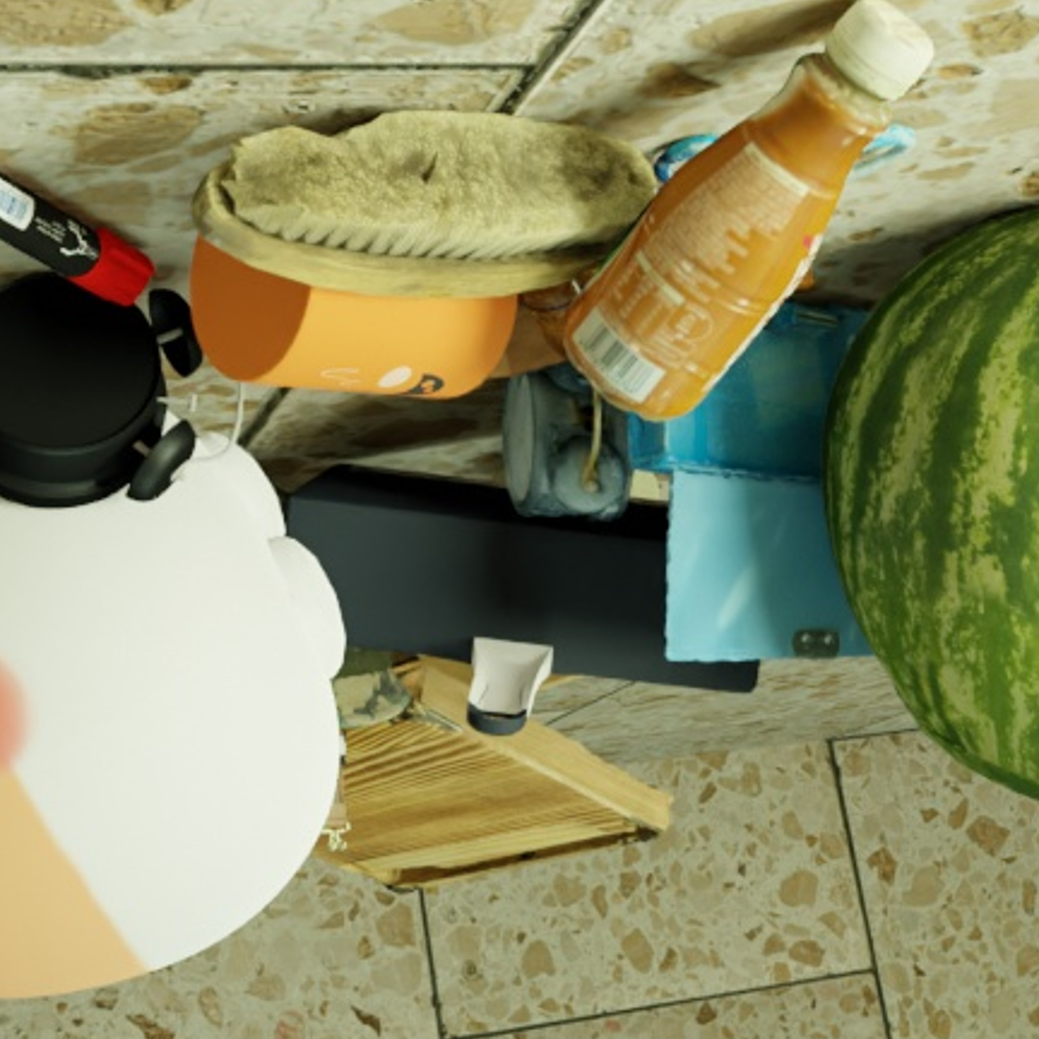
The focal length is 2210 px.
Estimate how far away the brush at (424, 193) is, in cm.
77.3
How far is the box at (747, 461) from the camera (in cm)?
104.4
